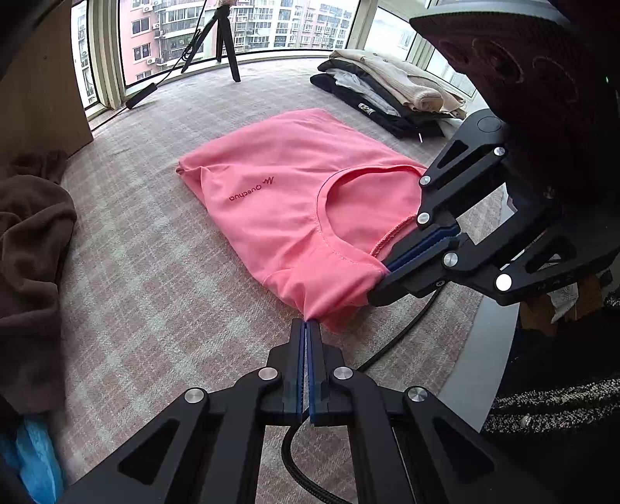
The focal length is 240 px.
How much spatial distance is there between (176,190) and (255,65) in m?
0.500

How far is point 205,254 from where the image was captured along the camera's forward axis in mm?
179

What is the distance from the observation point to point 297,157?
0.716 ft

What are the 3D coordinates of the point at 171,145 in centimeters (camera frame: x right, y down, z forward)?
(-17.3, -14.9, 24.1)

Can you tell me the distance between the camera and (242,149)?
21.4 cm

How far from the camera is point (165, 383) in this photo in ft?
0.415

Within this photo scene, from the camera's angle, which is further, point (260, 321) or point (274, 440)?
point (260, 321)

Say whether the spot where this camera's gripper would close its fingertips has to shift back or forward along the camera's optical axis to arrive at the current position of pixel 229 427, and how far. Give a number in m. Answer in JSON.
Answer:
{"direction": "back", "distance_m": 0.077}

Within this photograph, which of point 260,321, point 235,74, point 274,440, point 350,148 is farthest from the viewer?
point 235,74

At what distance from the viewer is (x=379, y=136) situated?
32.3 centimetres

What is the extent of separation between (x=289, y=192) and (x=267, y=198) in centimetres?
1.9

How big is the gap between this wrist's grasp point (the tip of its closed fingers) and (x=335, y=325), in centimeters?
2.5

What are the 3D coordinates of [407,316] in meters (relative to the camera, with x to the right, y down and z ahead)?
(0.084, 0.045, 0.183)

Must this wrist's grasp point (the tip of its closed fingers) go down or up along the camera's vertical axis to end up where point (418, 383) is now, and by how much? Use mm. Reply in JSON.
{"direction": "down", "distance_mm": 60}

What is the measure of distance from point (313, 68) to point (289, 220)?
597mm

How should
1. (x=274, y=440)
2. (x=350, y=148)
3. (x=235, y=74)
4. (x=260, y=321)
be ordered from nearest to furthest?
(x=274, y=440) → (x=260, y=321) → (x=350, y=148) → (x=235, y=74)

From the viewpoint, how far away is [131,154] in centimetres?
22.5

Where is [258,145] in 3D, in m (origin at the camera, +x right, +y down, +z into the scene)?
(-0.049, -0.119, 0.219)

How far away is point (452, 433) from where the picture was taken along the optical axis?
0.157ft

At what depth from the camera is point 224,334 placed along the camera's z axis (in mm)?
152

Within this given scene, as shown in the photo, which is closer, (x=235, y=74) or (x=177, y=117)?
(x=177, y=117)

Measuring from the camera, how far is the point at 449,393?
15.4 centimetres

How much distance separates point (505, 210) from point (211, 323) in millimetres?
475

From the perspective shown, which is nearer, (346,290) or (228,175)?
(346,290)

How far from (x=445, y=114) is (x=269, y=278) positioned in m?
0.463

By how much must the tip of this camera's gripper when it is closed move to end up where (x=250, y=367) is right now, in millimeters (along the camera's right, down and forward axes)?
(-37, 35, 14)

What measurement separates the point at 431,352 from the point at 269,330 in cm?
13.3
